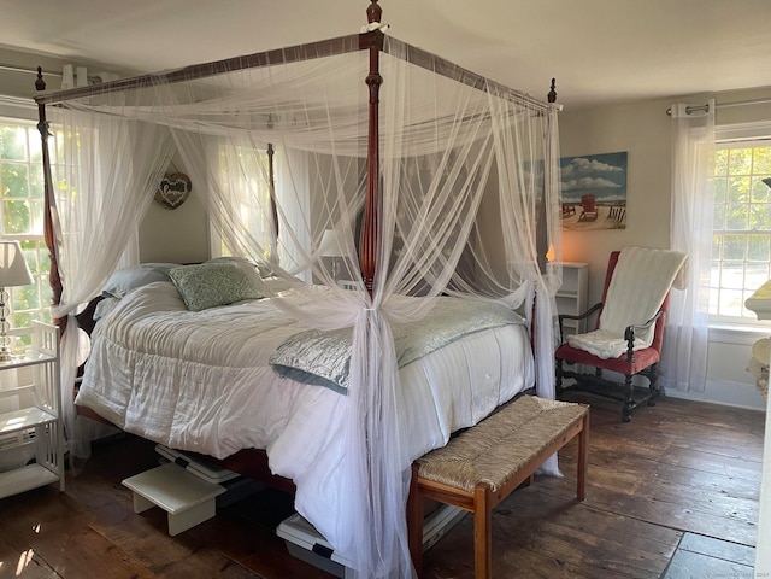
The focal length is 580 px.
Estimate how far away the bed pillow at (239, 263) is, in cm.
261.2
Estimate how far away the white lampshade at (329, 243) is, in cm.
237.5
